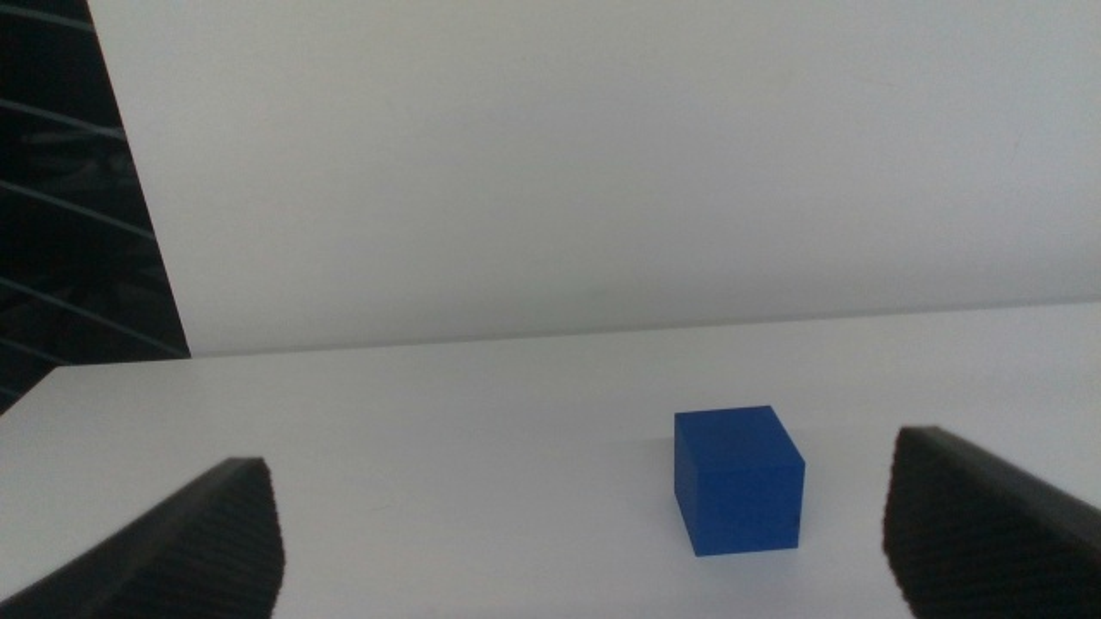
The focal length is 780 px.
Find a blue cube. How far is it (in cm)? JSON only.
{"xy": [740, 465], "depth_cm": 35.5}
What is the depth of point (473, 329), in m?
0.640
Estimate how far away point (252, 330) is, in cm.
63.1
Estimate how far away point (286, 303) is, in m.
0.623
